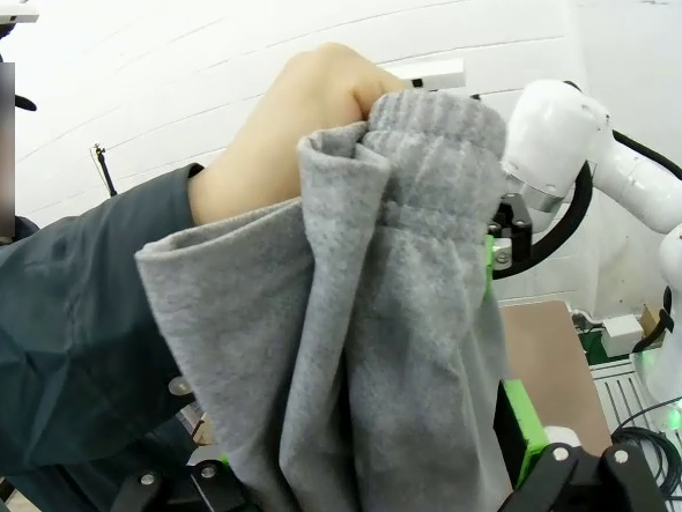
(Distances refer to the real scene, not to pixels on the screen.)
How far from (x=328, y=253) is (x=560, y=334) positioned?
2.552ft

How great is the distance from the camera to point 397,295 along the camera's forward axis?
0.335 ft

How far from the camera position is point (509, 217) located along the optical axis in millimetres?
285

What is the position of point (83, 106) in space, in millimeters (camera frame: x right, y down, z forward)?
(-1332, -778, 1789)

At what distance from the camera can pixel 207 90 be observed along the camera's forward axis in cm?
166.8

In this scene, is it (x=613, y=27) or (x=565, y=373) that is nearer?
(x=565, y=373)

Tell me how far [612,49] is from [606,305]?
3.686ft

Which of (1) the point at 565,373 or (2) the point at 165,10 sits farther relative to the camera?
(2) the point at 165,10

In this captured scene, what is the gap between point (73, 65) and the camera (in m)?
1.692

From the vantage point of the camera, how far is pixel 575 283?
1.648m

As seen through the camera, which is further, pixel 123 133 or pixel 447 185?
pixel 123 133

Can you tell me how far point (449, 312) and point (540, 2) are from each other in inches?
67.22

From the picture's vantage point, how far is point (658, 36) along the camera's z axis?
1163mm

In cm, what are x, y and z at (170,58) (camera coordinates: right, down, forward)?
(-76.2, -88.9, 162.7)

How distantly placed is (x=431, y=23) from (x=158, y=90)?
122.7 cm

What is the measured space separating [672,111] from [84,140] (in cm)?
280.6

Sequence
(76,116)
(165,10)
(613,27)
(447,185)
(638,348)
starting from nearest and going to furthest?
(447,185)
(638,348)
(613,27)
(165,10)
(76,116)

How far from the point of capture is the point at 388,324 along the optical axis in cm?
10.5

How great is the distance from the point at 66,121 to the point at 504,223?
7.695 ft

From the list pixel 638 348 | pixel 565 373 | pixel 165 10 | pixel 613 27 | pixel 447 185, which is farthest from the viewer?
pixel 165 10

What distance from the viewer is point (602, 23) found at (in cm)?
121.8

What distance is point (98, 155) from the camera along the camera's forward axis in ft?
5.195

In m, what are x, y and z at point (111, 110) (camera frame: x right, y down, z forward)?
(-1.138, -0.727, 1.777)
